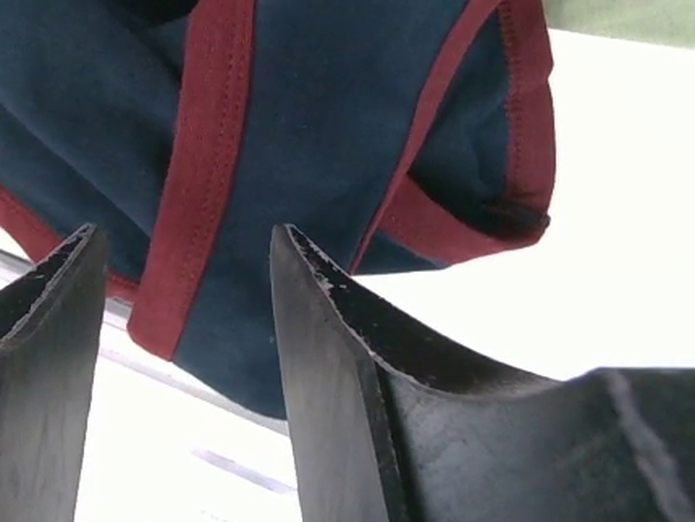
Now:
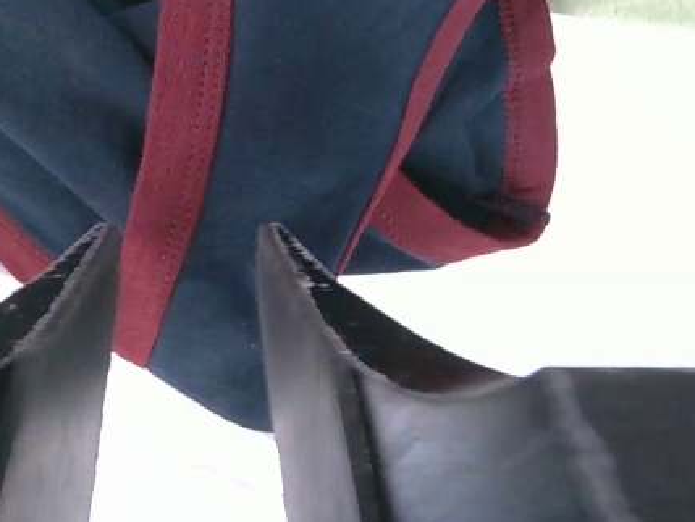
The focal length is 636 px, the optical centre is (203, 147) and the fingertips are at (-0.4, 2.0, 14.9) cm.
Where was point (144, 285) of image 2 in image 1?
[170, 282]
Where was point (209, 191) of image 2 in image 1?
[231, 195]
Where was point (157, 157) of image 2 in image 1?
[184, 163]
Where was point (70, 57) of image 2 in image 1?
[104, 71]
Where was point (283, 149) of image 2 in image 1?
[300, 156]
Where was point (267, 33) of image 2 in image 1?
[285, 49]
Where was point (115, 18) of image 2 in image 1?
[145, 36]
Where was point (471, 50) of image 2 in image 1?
[473, 64]
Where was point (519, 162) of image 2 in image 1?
[520, 168]
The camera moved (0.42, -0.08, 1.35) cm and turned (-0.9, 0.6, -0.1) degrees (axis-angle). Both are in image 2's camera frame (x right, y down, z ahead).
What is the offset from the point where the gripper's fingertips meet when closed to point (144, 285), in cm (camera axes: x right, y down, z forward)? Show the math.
Match in image 1: (170, 282)
Lens distortion: small
With the camera's turn undone = (170, 282) rotated by (0.9, -0.6, 0.1) degrees = (163, 272)
Parallax in x = 163 − 144 = 19 px
Pixels from centre = 163 − 203 = -40 px
Depth = (focal length × move right − pixels from centre × move ahead) ÷ parallax = (636 × 0.42 − (-40) × 1.35) ÷ 19 = (267.12 − (-54)) ÷ 19 = 321.12 ÷ 19 = 16.9 cm
Right of the camera = (x − centre x) × depth ÷ focal length = (144 − 203) × 16.9 ÷ 636 = -1.6 cm
Down from the camera = (y − centre y) × depth ÷ focal length = (285 − 147) × 16.9 ÷ 636 = 3.7 cm
From the fingertips = (right, down, depth) − fingertips = (-1.6, 3.7, 16.9) − (-0.4, 2.0, 14.9) = (-1.2, 1.7, 2.0) cm
If I closed now, would that point be between the fingertips? no
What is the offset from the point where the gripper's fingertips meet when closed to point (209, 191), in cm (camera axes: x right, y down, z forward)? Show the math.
Match in image 1: (231, 195)
Lens distortion: small
With the camera's turn undone = (231, 195) rotated by (0.9, -0.6, 0.1) degrees = (224, 185)
Parallax in x = 224 − 209 = 15 px
Pixels from centre = 224 − 203 = 21 px
Depth = (focal length × move right − pixels from centre × move ahead) ÷ parallax = (636 × 0.42 − 21 × 1.35) ÷ 15 = (267.12 − 28.35) ÷ 15 = 238.77 ÷ 15 = 15.9 cm
Right of the camera = (x − centre x) × depth ÷ focal length = (209 − 203) × 15.9 ÷ 636 = 0.2 cm
Down from the camera = (y − centre y) × depth ÷ focal length = (191 − 147) × 15.9 ÷ 636 = 1.1 cm
From the fingertips = (right, down, depth) − fingertips = (0.2, 1.1, 15.9) − (-0.4, 2.0, 14.9) = (0.6, -0.9, 1.0) cm
If I closed now, would that point be between the fingertips? maybe
